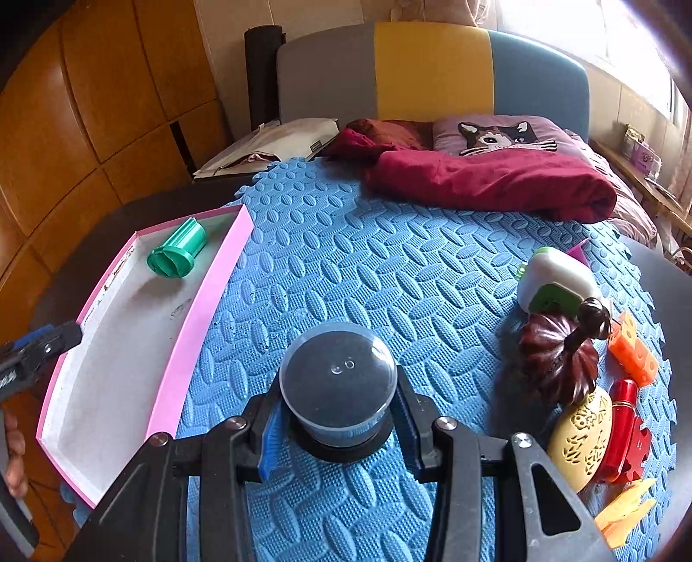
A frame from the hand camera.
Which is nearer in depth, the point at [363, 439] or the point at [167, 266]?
point at [363, 439]

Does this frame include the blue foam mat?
Yep

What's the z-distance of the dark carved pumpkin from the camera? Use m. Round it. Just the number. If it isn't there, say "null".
0.10

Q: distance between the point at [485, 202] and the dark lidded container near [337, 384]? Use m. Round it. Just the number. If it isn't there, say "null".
0.25

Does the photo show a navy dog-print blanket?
Nope

